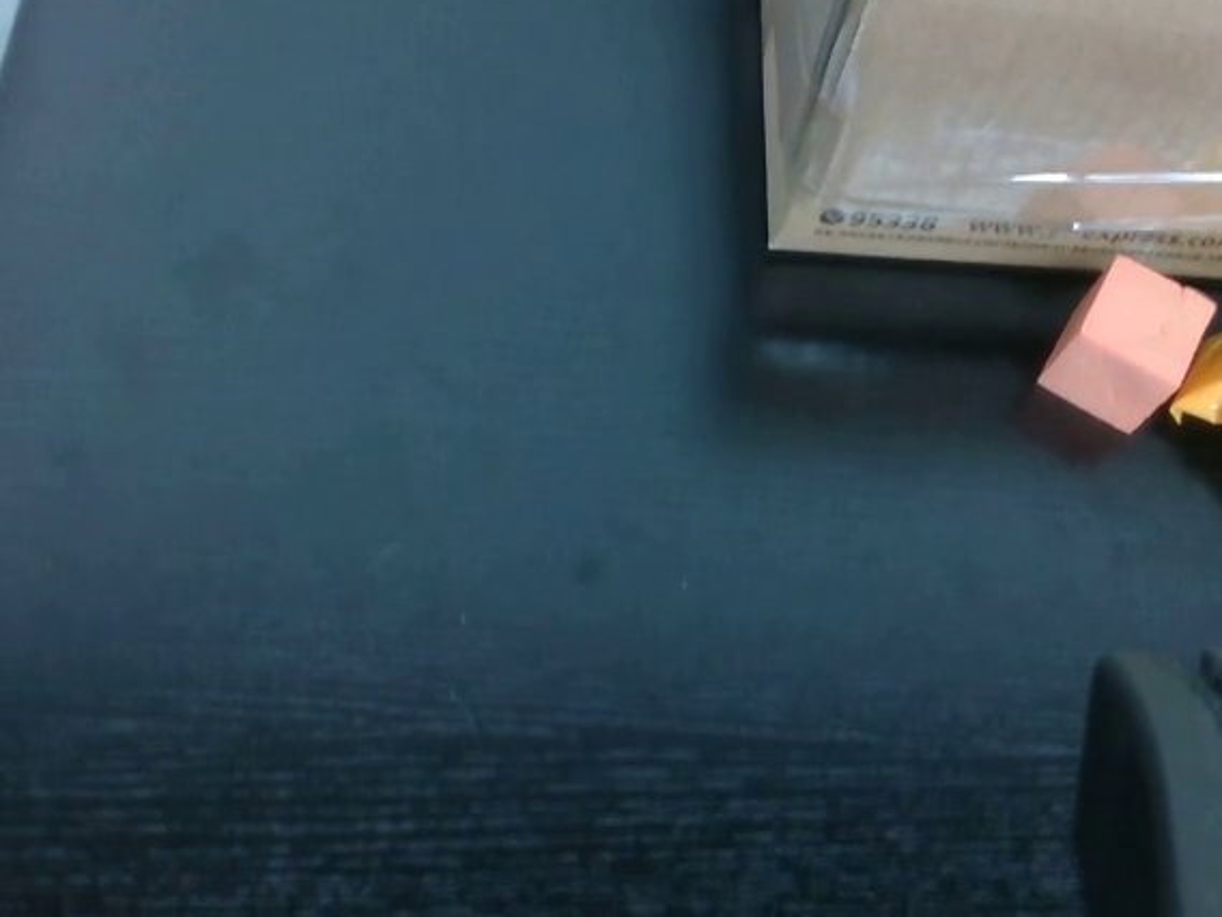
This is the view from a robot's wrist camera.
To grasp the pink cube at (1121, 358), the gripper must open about 0.039 m.
